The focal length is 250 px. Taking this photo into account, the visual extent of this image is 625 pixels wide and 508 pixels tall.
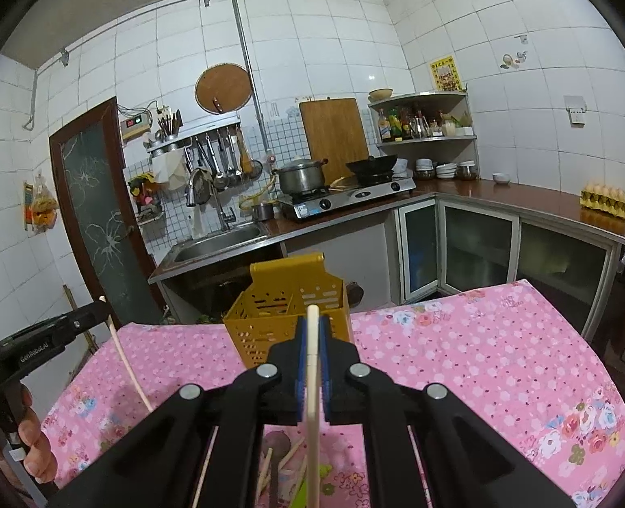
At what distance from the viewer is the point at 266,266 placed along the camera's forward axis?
1.102 ft

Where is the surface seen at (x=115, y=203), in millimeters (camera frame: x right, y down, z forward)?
(-1272, -332, 1220)

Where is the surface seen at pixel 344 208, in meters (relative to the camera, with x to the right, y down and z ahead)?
(0.153, -0.219, 1.184)

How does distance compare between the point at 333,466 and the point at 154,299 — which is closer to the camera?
the point at 333,466

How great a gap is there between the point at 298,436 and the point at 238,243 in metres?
0.98

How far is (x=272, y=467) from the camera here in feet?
0.64

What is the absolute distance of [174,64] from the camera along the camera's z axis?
42.24 inches

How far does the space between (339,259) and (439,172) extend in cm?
109.1

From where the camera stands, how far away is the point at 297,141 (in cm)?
149.1

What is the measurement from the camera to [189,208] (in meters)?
1.33

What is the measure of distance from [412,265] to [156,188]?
1.57 m

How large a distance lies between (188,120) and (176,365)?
141.3 centimetres

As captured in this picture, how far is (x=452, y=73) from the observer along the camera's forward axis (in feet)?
4.04

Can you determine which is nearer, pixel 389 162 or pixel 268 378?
pixel 268 378

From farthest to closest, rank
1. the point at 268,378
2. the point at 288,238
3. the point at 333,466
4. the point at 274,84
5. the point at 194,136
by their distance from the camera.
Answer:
the point at 274,84
the point at 194,136
the point at 288,238
the point at 333,466
the point at 268,378

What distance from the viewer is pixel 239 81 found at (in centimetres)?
123.8

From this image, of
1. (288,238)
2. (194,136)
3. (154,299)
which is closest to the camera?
(288,238)

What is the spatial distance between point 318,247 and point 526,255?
0.98 metres

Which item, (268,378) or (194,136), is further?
(194,136)

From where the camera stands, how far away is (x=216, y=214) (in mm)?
1457

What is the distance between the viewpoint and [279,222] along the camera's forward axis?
4.162 ft

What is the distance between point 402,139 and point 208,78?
4.421 ft

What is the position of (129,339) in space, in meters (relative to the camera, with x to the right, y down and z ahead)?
(-0.472, 0.219, 0.488)
